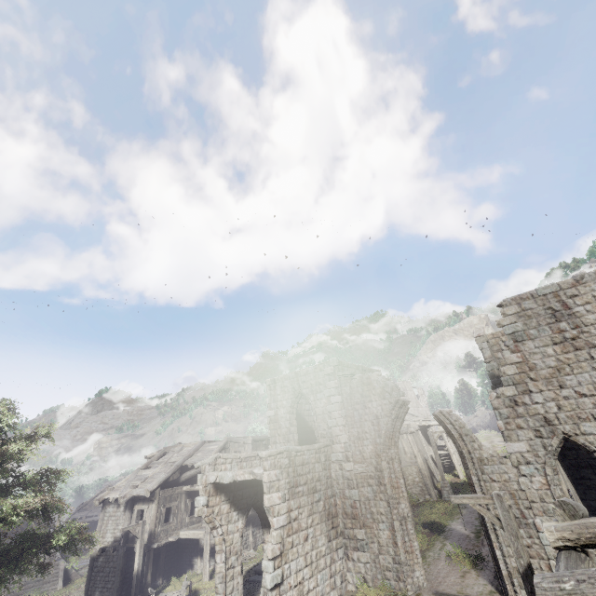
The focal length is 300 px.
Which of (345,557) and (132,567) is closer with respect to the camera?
(345,557)

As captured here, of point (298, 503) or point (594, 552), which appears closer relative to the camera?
point (594, 552)

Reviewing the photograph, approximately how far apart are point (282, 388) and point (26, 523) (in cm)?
4598

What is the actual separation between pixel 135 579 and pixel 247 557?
305 inches

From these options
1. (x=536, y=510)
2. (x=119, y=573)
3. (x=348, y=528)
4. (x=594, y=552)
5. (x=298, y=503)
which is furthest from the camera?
(x=119, y=573)

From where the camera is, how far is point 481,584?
1223 cm

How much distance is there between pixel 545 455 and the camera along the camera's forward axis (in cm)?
1138

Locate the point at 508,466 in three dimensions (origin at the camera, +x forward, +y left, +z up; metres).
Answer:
(11.98, -8.48, -6.76)

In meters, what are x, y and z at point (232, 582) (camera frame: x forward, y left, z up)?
(13.19, 2.91, -12.59)

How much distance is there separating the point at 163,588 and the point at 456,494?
22.4m

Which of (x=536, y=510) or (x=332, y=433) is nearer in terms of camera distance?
(x=536, y=510)

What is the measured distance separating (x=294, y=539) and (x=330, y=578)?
2.84m

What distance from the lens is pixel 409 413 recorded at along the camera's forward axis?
38.7 meters

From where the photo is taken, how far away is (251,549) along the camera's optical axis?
2289 centimetres

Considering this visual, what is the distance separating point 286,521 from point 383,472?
5.32m

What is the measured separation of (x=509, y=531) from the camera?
7914mm

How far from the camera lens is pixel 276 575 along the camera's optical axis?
11.3 meters

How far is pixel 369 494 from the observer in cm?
1498

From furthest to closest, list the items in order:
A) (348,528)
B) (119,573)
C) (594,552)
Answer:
1. (119,573)
2. (348,528)
3. (594,552)

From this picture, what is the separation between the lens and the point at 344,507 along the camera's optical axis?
15.2 meters

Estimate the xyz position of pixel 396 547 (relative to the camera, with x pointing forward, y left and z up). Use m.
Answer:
(13.59, -4.48, -11.36)

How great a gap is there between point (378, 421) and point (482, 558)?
24.4 ft

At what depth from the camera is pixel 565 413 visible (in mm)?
11375
